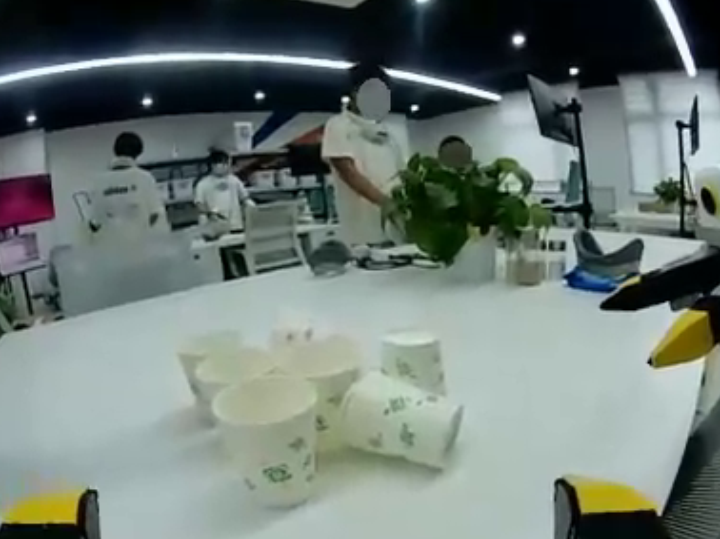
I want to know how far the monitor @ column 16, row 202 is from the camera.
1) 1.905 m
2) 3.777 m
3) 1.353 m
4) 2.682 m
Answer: 4
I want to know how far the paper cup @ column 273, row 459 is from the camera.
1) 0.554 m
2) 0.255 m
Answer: 2
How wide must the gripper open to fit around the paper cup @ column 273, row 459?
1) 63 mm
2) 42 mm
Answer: 1
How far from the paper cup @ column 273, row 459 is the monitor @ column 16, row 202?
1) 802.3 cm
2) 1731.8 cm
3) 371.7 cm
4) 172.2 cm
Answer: 3
